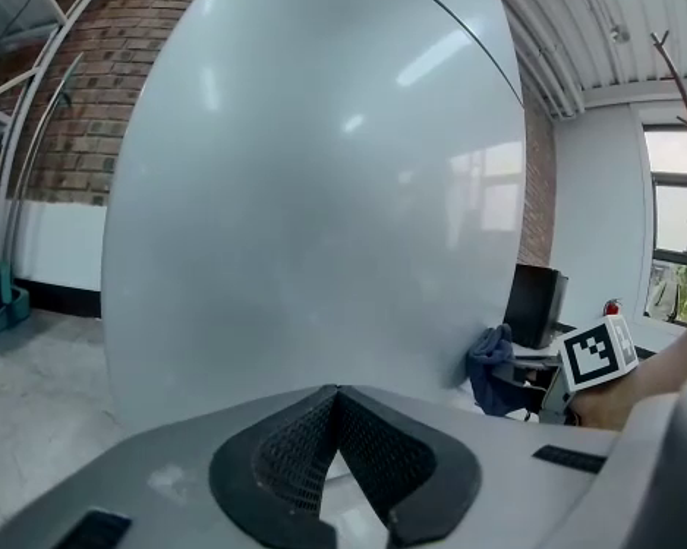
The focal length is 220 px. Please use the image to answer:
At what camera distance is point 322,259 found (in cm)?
17.2

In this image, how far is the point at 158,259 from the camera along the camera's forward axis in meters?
0.115

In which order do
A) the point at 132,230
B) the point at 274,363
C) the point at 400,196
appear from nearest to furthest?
1. the point at 132,230
2. the point at 274,363
3. the point at 400,196

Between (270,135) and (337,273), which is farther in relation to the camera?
(337,273)

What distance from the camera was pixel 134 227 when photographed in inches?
4.05

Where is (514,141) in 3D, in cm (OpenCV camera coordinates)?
(29.4, -22.8, 29.6)

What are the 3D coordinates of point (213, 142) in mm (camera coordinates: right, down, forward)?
(-82, -85, 117)

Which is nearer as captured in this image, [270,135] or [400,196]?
[270,135]

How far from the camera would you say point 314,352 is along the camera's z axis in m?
0.185

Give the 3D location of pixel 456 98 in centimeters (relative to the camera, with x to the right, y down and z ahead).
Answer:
(13.5, -20.8, 20.9)

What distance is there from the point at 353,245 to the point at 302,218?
48 millimetres

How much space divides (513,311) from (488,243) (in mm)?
1299

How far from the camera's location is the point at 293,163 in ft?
0.475

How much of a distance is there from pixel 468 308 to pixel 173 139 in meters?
0.364

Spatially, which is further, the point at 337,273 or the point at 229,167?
the point at 337,273

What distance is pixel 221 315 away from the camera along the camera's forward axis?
0.468ft

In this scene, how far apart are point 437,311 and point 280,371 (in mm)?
190

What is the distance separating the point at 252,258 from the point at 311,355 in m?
0.097

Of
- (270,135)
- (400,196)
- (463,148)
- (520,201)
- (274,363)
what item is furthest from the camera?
(520,201)

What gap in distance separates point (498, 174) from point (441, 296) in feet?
0.675

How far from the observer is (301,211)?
6.09 inches

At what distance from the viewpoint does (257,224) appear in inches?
5.59

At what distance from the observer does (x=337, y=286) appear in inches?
7.21
